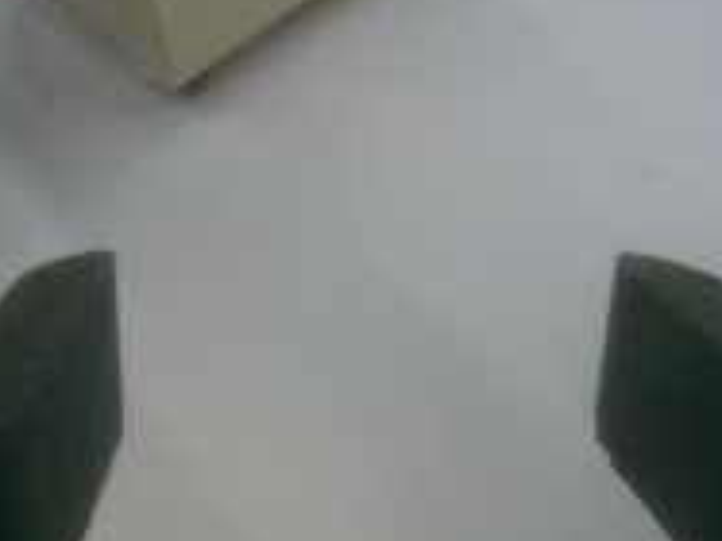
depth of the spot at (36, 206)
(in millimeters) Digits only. 288
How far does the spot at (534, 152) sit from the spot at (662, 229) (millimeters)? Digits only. 49
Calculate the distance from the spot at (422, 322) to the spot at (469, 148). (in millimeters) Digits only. 72
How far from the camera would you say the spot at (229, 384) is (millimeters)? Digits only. 251
